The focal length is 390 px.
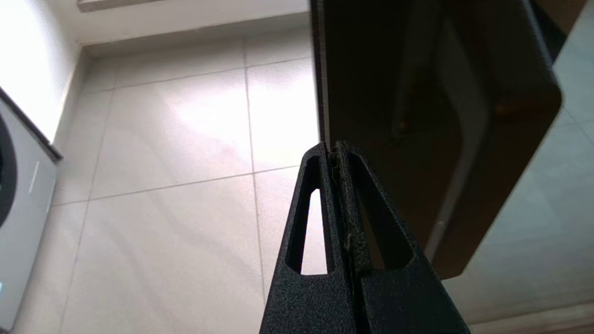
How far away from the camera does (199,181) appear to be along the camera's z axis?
145.6 centimetres

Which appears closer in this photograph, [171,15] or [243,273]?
[243,273]

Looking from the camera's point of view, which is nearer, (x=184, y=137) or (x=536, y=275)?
(x=536, y=275)

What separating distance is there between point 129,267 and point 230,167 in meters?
0.490

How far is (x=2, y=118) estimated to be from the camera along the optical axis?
3.826ft

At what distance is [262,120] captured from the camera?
1.615 m

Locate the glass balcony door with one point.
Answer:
[376,67]

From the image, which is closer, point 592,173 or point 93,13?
point 592,173

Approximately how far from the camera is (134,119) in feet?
5.403

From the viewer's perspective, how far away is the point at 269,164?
1487 millimetres

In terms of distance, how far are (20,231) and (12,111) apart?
0.394 metres

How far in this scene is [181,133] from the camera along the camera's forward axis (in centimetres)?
159.1

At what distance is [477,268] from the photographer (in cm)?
111.3

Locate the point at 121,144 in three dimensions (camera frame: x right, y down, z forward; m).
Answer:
(-0.706, -0.091, 1.568)

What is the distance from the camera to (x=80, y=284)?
4.037ft

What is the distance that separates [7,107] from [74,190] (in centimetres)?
35.6

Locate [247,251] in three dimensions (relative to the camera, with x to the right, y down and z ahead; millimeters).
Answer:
(-168, 277, 1287)

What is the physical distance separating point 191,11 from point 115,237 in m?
1.088
